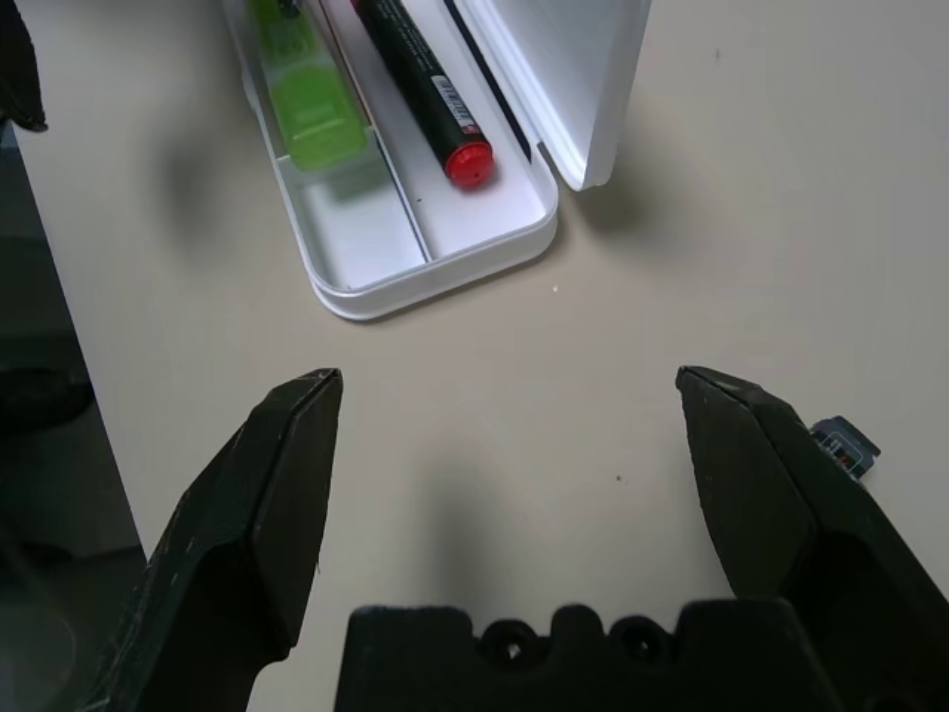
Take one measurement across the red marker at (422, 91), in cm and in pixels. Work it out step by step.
Actual span ≈ 1.7 cm
Opposite edges: (406, 101), (448, 77)
Span in the image = √((448 − 406)² + (101 − 77)²) = 48 px
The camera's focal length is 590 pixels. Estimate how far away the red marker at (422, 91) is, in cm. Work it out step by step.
Depth = focal length × actual span / span in the image = 590 × 1.7 / 48 = 20.9 cm
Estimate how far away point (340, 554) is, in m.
0.17
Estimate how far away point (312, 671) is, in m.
0.16
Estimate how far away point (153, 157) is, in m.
0.22
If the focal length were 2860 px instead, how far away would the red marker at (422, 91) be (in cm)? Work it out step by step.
Depth = focal length × actual span / span in the image = 2860 × 1.7 / 48 = 101.3 cm
